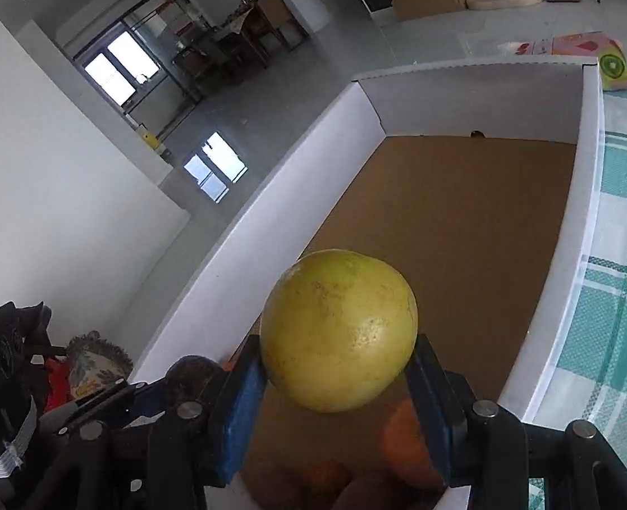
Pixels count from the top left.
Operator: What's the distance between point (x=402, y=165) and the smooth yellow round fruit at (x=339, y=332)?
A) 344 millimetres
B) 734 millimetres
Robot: A) 344 millimetres
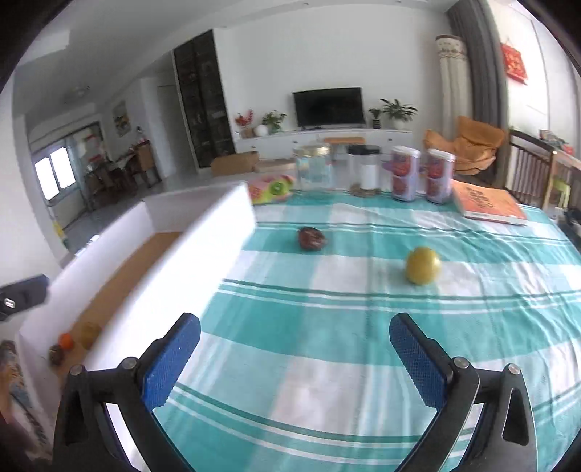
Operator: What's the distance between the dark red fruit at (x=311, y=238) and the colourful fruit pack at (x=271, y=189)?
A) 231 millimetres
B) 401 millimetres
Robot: A) 231 millimetres
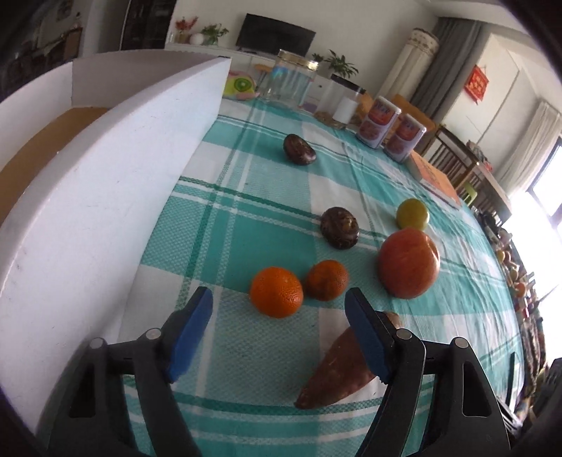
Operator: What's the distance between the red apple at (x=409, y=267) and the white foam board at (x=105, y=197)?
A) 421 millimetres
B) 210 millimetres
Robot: B) 210 millimetres
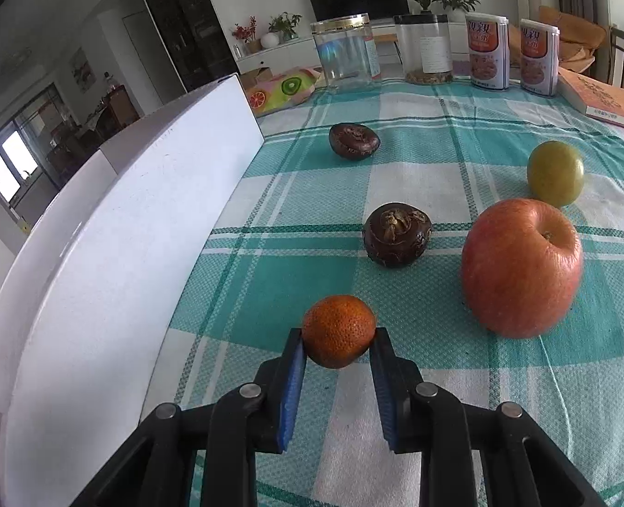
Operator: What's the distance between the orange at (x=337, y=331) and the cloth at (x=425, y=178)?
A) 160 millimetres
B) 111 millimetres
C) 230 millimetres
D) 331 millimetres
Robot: A) 160 millimetres
